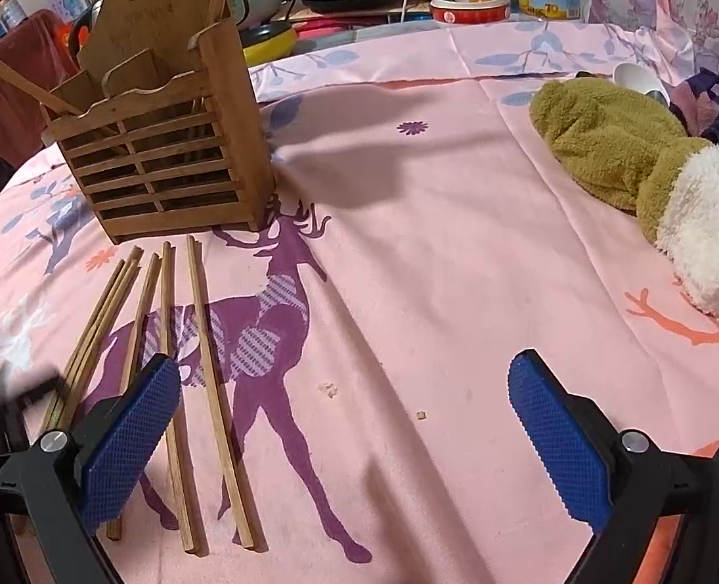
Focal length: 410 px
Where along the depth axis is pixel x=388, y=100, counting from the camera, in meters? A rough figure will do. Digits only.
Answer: 0.36
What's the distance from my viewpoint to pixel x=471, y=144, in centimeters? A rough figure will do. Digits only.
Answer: 29
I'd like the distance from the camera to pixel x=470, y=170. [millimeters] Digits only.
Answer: 268
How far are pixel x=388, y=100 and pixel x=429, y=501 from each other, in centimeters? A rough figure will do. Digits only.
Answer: 34
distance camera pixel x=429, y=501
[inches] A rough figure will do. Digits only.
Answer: 6
